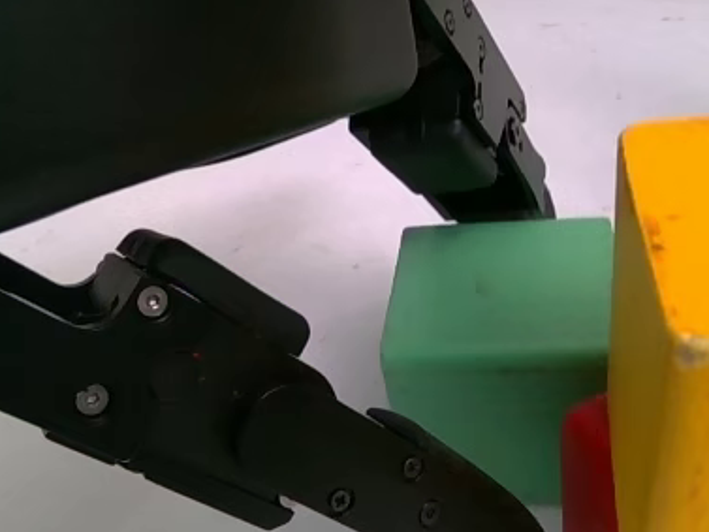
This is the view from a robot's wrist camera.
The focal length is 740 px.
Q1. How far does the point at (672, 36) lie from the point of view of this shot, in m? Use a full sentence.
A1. The camera is separated from the point at (672, 36) by 0.36 metres.

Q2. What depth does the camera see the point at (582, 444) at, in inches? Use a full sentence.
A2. The point at (582, 444) is at a depth of 5 inches.

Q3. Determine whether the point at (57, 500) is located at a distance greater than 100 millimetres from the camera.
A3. Yep

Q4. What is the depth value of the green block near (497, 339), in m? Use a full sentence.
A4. From the lens, the green block near (497, 339) is about 0.15 metres away.

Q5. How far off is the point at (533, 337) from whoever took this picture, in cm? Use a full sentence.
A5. In camera coordinates, the point at (533, 337) has a depth of 15 centimetres.

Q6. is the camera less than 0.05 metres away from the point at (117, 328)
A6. Nope

